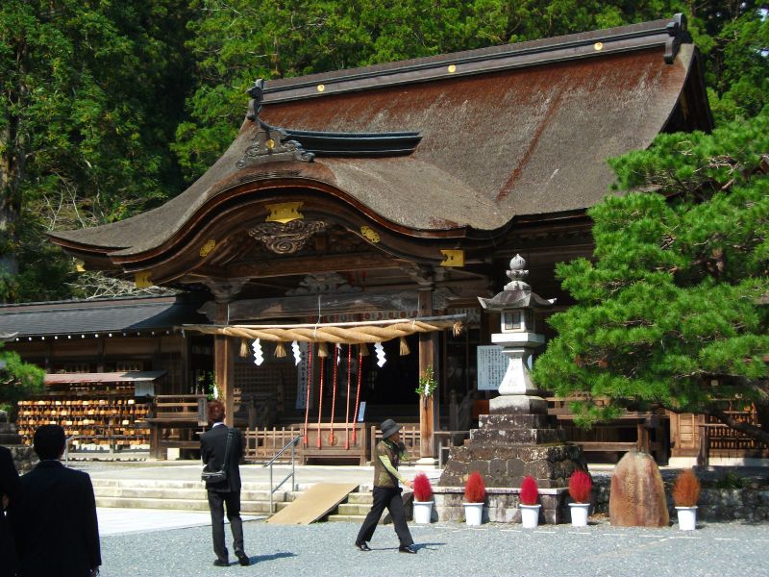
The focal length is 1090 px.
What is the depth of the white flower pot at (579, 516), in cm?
1112.9
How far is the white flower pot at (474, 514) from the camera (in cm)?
1139.8
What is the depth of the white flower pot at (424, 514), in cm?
1175.0
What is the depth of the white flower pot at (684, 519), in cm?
1067.2
